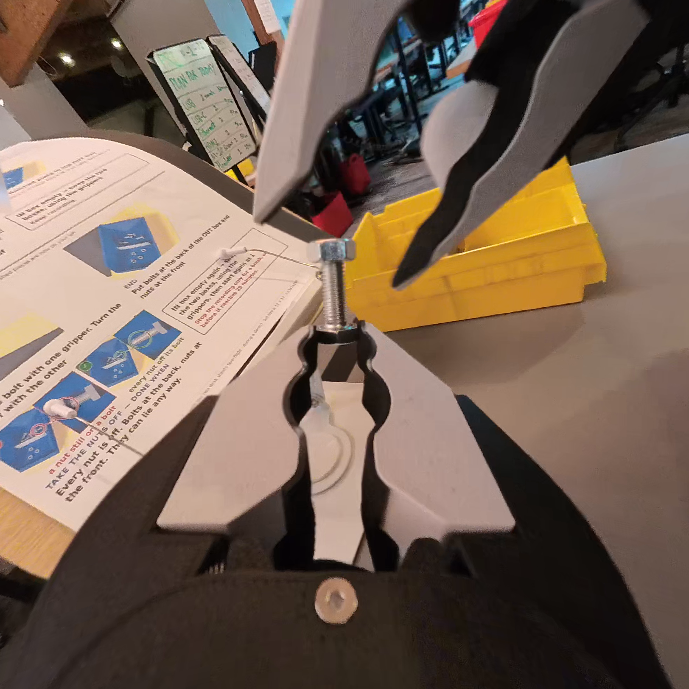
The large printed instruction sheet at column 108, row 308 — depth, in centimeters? 25.4 cm
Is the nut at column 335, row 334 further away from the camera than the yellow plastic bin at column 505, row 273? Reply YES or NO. NO
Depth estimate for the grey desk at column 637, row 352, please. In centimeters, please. 32.1 cm
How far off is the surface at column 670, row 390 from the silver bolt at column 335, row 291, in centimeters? 31.6 cm
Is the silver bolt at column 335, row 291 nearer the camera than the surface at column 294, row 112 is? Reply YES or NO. NO
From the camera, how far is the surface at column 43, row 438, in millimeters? 202 mm
